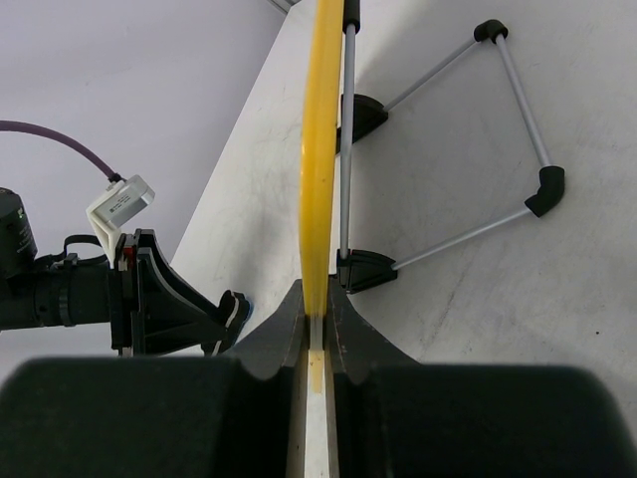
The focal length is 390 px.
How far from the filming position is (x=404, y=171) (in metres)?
0.290

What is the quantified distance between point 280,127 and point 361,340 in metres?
0.475

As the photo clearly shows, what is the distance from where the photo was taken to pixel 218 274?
51.1 cm

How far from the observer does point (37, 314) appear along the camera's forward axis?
311 millimetres

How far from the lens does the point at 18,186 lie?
63.0cm

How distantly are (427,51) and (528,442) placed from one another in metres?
0.347

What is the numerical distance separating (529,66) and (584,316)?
15.6 cm

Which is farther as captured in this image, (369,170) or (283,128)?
(283,128)

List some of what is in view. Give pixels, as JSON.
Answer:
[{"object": "bent wire stand", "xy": [545, 187]}]

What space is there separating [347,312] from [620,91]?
0.181m

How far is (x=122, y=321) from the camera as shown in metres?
0.327

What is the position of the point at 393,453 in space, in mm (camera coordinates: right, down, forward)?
(6, 16, 30)

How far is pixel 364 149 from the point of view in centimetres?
34.2

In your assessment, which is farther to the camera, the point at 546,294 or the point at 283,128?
the point at 283,128

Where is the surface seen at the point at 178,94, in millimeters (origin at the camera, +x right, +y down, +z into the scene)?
(-256, -273, 701)

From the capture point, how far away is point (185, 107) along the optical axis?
713 millimetres

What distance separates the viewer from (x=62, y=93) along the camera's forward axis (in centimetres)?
62.3

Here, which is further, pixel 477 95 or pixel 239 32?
pixel 239 32
